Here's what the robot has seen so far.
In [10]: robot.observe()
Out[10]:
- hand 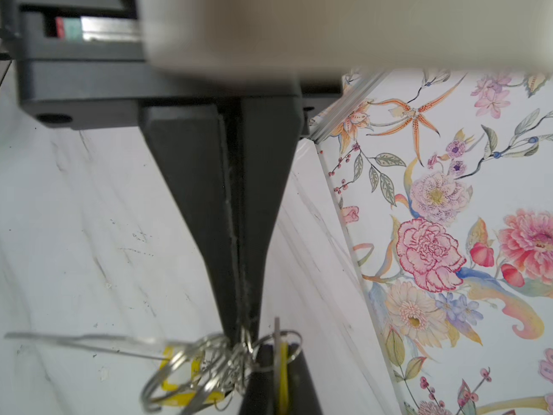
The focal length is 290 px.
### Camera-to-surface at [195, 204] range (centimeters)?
8.1 centimetres

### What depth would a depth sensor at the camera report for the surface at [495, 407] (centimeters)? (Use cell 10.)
52.2 centimetres

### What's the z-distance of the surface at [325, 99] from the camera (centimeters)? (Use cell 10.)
9.5 centimetres

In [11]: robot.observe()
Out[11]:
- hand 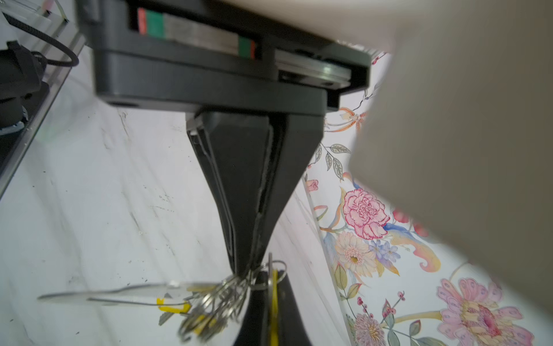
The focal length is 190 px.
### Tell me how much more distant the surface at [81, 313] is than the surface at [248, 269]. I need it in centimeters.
17.5 centimetres

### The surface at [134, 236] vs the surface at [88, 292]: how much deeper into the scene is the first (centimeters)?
6.7 centimetres

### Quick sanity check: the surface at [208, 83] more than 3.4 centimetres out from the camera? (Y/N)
Y

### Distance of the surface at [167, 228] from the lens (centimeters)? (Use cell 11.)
38.9 centimetres

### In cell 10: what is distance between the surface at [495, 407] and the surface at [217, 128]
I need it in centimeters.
68.9 centimetres

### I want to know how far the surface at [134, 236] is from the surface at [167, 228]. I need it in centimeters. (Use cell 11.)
5.5 centimetres

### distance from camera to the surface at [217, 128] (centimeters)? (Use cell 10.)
7.6 centimetres

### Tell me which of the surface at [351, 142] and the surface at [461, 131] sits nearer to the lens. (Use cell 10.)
the surface at [461, 131]

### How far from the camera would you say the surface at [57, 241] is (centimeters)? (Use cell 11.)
28.8 centimetres

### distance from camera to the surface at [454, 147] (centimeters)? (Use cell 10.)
61.0 centimetres

